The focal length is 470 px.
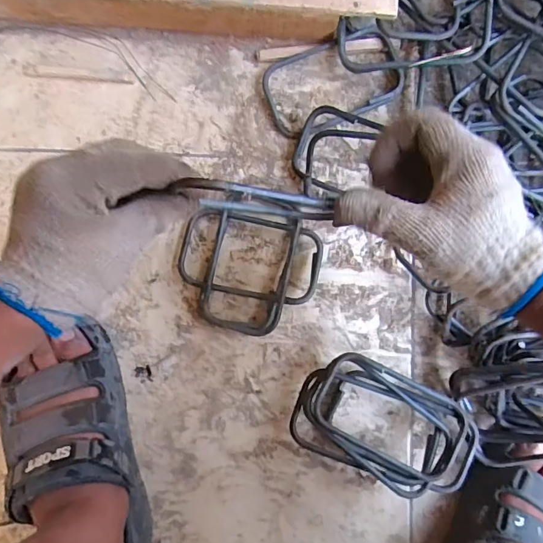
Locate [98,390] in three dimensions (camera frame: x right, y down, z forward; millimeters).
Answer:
(-165, 113, 447)

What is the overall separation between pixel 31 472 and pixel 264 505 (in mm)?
230

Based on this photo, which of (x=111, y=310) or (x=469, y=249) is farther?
(x=111, y=310)

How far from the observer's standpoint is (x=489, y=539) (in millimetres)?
441

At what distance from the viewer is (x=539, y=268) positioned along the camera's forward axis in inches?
11.16

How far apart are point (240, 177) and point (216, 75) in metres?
0.114

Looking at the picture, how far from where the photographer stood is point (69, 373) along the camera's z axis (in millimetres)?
439

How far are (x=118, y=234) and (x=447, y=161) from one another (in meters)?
0.213

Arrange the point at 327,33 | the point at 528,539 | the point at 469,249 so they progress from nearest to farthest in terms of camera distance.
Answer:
the point at 469,249 < the point at 528,539 < the point at 327,33

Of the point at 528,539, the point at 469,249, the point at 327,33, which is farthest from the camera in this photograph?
the point at 327,33

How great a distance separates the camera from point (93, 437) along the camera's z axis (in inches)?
16.66

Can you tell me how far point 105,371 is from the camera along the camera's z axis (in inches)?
18.34

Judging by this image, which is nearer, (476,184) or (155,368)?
(476,184)

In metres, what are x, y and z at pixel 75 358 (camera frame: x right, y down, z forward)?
(-0.186, 0.083, 0.448)

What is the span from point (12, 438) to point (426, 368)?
0.411 m

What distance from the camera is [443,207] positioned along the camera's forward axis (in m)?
0.294

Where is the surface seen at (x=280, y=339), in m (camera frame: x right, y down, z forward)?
(0.010, 0.072, 0.502)

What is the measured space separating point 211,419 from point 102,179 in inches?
11.98

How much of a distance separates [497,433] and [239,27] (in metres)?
0.497

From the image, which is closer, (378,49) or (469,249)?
(469,249)

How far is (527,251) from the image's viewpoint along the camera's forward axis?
0.944ft

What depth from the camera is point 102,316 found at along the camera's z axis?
496mm

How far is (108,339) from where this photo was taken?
0.488 metres
